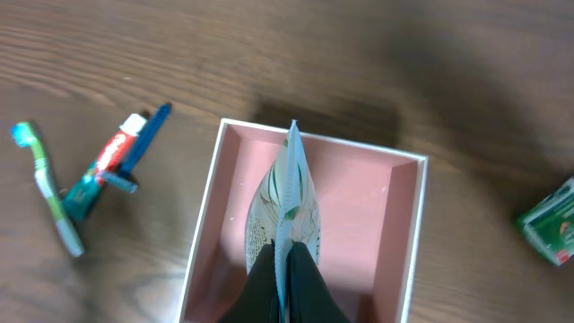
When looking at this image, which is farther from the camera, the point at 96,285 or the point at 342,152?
the point at 96,285

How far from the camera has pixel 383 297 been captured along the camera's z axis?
29.7 centimetres

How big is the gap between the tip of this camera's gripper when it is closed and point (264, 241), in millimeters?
13

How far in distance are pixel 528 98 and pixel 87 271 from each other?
1.903 feet

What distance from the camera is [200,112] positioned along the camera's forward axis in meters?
0.37

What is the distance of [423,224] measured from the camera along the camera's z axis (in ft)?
1.12

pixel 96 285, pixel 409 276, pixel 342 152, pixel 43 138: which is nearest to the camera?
pixel 409 276

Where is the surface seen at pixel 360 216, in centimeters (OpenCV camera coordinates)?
(9.0, 6.7, 34.4)

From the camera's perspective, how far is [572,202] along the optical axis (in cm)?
30.9

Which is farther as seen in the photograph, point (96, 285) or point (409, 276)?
point (96, 285)

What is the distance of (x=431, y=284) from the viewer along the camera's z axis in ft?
1.09

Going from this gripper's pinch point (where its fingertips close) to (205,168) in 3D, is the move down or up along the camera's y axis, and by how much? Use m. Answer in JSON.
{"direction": "up", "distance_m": 0.025}

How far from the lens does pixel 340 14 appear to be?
1.242 feet

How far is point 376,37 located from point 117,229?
1.325ft

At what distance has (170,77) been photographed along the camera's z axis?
1.235 ft

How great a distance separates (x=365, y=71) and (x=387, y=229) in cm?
19.5

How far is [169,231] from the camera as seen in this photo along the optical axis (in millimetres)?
352

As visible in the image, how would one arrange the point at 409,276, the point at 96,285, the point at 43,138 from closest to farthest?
the point at 409,276
the point at 96,285
the point at 43,138

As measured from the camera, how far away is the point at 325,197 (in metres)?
0.35

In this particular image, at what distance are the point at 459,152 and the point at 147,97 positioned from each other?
15.59 inches

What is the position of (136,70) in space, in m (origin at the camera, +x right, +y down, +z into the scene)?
(-0.194, -0.118, 0.379)

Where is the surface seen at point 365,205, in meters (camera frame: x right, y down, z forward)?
(0.096, 0.054, 0.345)

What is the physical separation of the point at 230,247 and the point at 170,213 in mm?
83

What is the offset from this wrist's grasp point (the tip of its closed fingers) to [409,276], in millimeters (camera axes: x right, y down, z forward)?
(106, 64, 151)

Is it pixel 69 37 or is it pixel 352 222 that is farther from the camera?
pixel 69 37

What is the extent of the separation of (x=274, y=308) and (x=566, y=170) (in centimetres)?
43.9

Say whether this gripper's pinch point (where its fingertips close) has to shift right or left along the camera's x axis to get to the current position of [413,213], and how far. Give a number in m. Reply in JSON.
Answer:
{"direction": "right", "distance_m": 0.116}
